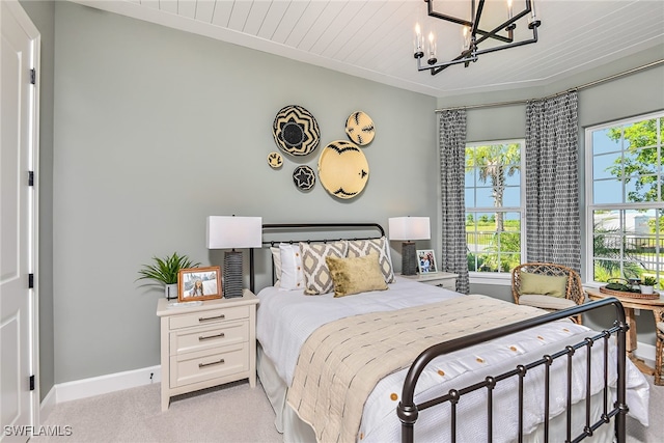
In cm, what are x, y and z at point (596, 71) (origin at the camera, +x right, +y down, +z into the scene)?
(281, -160, 332)

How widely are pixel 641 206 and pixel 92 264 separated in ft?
16.4

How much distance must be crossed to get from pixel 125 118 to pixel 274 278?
71.9 inches

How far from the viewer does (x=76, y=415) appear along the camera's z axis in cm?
212

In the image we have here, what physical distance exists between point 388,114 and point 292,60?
1294 mm

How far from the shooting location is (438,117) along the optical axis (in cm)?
414

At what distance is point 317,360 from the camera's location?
1546 mm

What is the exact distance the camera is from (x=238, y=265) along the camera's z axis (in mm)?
2568

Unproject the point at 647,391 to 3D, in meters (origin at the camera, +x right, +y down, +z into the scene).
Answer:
(1.72, 0.93, 1.69)

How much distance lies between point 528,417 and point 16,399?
261 cm

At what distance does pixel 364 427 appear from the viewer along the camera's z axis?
3.78ft

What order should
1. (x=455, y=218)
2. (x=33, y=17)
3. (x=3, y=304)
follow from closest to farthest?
(x=3, y=304) → (x=33, y=17) → (x=455, y=218)

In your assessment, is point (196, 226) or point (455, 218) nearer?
point (196, 226)

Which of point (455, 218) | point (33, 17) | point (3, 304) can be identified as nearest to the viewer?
point (3, 304)

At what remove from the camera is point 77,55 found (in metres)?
2.36

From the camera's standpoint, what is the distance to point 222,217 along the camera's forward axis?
8.03 ft

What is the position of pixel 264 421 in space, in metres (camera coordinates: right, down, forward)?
(-0.45, 1.33, 2.07)

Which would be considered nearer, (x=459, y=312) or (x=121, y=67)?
(x=459, y=312)

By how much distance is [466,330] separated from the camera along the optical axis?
1666 mm

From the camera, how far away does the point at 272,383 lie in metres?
2.23

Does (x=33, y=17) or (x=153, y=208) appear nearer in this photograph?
(x=33, y=17)

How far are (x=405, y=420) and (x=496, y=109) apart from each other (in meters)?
4.03

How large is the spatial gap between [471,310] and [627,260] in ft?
8.04
